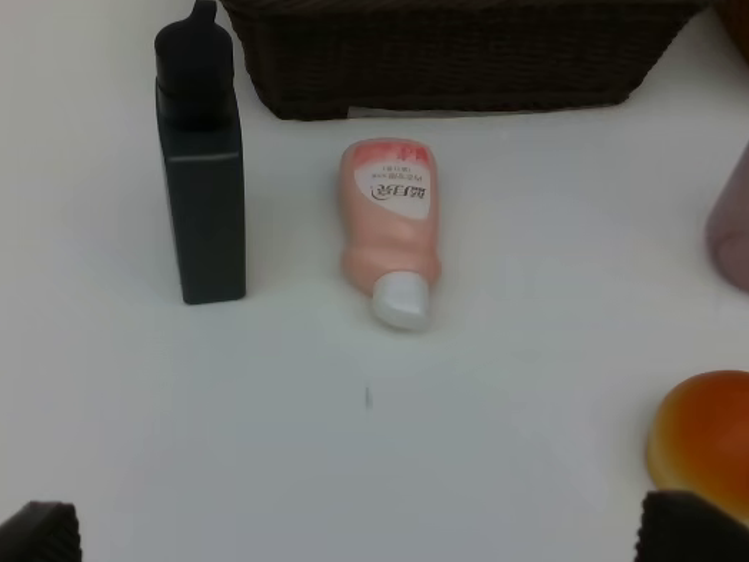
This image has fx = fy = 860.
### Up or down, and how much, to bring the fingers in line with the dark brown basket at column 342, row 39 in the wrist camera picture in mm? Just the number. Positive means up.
27

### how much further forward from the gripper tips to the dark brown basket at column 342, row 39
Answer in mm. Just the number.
393

